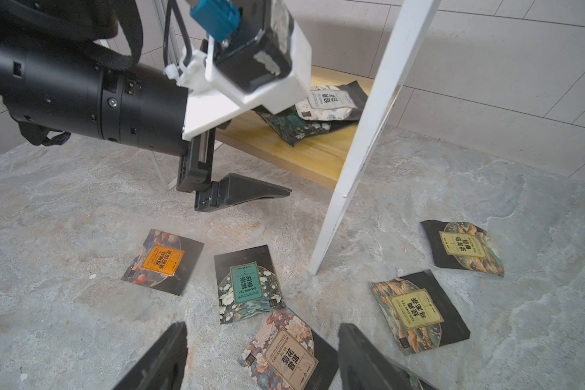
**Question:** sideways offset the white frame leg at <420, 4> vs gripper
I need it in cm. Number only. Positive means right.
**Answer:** +7.0

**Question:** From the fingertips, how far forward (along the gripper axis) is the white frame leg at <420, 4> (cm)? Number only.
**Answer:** 6.7

